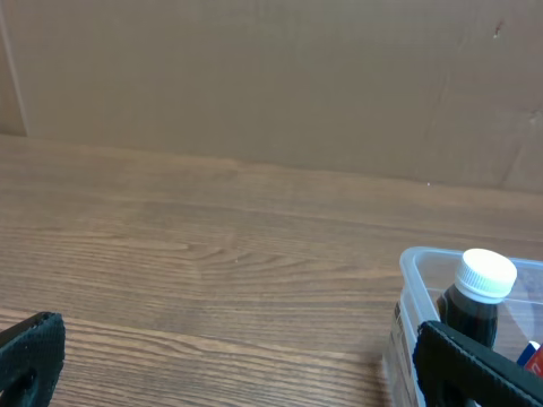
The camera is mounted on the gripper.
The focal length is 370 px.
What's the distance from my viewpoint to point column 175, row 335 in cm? 29.4
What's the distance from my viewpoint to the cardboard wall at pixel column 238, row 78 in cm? 55.9
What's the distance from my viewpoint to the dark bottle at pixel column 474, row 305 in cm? 23.6
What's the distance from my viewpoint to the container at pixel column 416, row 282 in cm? 23.8
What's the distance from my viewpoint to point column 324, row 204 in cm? 52.5
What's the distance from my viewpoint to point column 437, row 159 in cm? 61.8
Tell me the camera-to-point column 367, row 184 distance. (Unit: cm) 59.4
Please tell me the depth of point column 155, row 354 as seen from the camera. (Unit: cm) 27.6
